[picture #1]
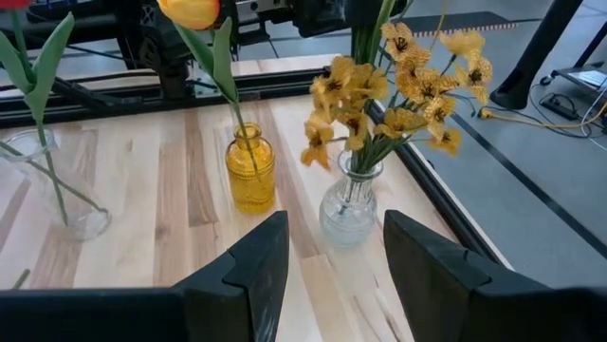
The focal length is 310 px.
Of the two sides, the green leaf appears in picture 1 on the left.
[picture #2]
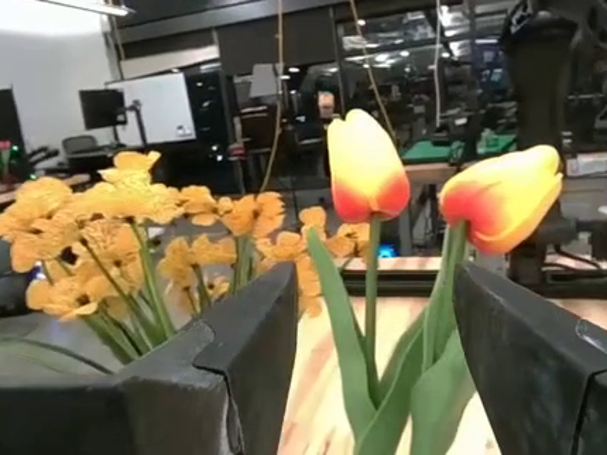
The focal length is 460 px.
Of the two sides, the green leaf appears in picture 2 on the right.
